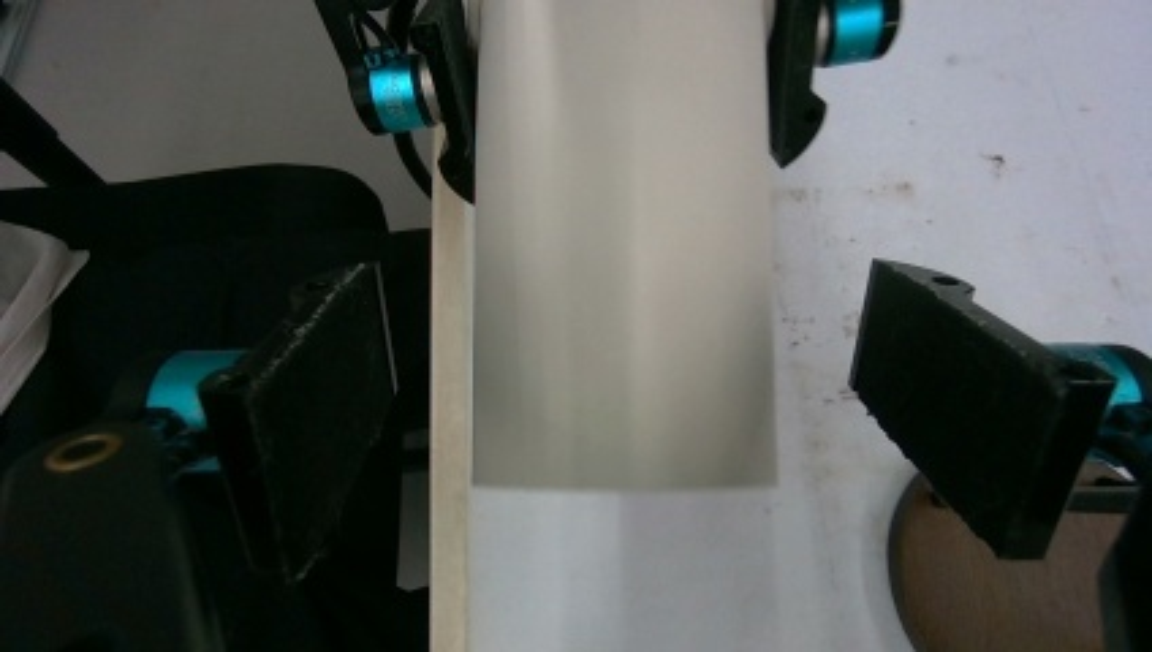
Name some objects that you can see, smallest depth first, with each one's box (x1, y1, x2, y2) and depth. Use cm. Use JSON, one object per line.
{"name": "brown round coaster", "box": [888, 475, 1125, 652], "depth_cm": 21.6}
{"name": "black office chair", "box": [0, 82, 429, 649], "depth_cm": 41.5}

